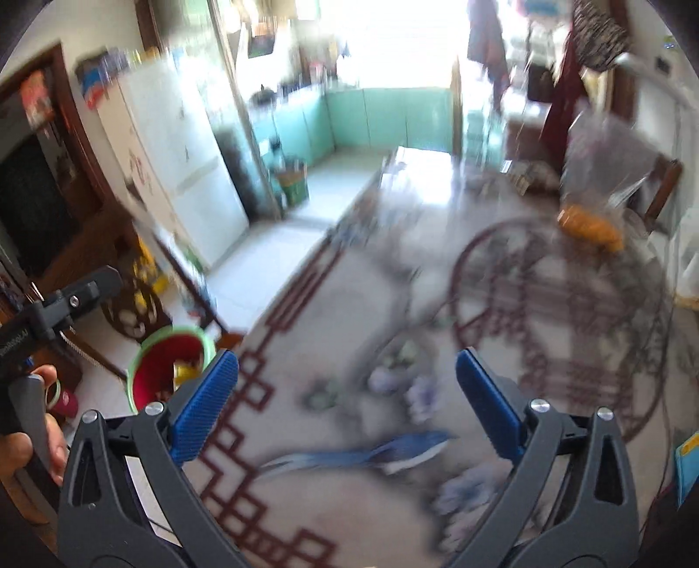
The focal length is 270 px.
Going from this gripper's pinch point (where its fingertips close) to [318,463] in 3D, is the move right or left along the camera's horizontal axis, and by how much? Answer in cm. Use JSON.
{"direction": "left", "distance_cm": 3.2}

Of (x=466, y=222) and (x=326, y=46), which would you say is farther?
(x=326, y=46)

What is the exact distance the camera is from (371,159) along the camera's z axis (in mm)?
2531

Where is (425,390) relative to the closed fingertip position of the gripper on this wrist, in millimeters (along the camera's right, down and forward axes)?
(85, 93, 140)

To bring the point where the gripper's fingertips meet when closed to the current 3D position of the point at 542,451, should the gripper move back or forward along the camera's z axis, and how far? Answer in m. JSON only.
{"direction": "back", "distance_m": 0.085}

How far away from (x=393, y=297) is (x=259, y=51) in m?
2.799

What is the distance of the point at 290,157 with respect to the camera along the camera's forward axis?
2010 mm

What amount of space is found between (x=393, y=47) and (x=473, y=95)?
6.762ft

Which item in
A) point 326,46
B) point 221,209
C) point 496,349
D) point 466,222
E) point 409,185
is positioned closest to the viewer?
point 496,349

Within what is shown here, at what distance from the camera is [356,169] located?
7.890 ft

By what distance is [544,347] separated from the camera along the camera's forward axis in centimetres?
26.6

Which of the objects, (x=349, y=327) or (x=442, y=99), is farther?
(x=442, y=99)

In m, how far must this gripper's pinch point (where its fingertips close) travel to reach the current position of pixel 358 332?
0.214

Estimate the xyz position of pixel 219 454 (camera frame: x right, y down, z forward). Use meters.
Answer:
(-0.153, 0.215, 0.239)

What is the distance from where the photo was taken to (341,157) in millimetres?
2673

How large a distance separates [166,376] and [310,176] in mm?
2285

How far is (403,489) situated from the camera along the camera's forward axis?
19.7 centimetres

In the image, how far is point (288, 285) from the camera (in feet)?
1.370

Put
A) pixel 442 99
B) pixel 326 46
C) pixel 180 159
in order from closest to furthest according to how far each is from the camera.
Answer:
pixel 180 159 < pixel 442 99 < pixel 326 46

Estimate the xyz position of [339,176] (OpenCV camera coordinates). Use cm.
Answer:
(-7.7, -89.4, 235.3)

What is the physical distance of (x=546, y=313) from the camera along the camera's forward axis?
298mm

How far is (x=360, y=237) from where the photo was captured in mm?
471

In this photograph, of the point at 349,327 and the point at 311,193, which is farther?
the point at 311,193

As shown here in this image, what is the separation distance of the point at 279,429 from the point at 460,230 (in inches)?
16.41

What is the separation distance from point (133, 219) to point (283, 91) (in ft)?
7.686

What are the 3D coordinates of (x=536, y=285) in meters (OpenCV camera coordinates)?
(0.284, 0.018, 0.333)

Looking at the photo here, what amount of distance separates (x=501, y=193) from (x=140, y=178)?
187.0cm
